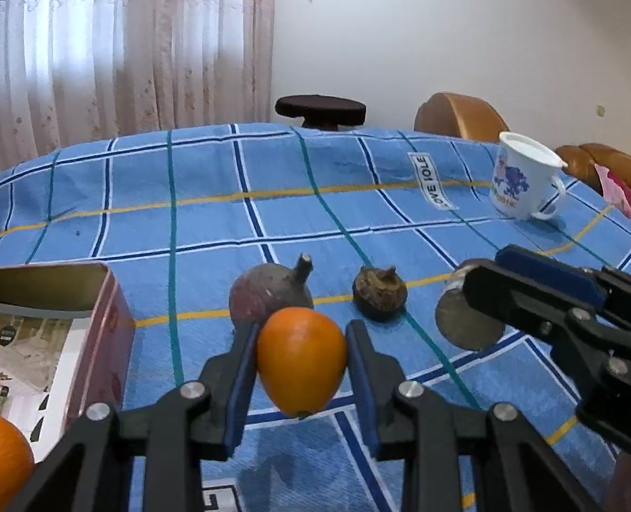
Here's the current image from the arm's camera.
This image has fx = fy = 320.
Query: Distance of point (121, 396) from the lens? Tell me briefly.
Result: About 138 mm from the camera.
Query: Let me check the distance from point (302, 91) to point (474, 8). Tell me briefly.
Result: About 1567 mm, straight-line.
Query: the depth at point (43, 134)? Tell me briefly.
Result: About 695 mm.
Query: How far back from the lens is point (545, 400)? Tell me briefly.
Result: Roughly 153 mm.
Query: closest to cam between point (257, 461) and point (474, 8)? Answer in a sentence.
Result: Point (257, 461) is in front.
